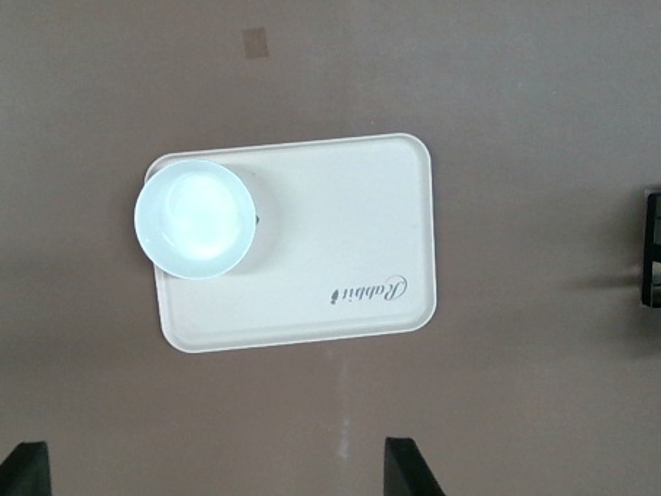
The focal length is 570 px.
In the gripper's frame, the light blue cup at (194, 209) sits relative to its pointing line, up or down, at 5.3 centimeters up.
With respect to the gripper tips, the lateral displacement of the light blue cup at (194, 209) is 5.4 centimeters to the left.
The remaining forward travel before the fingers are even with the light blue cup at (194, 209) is 43.2 centimeters.
